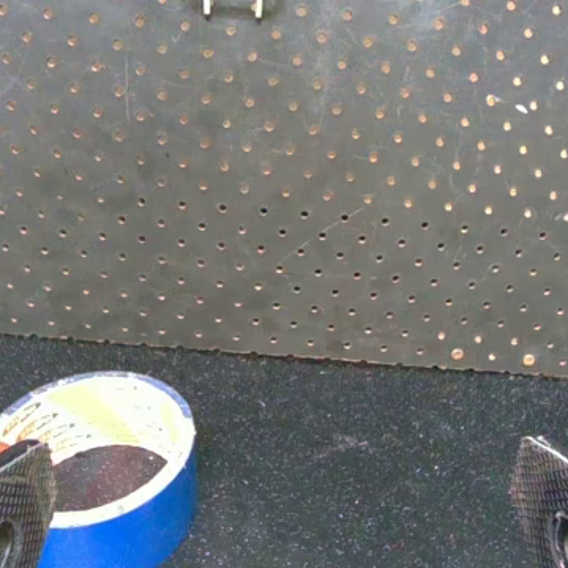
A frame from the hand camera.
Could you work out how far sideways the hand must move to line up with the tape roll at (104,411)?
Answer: 100 mm left
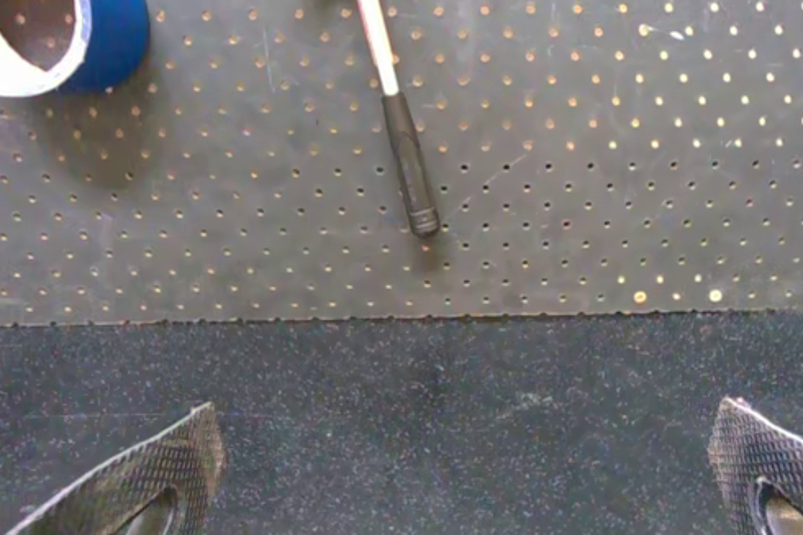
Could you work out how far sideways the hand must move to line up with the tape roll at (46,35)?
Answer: 241 mm left
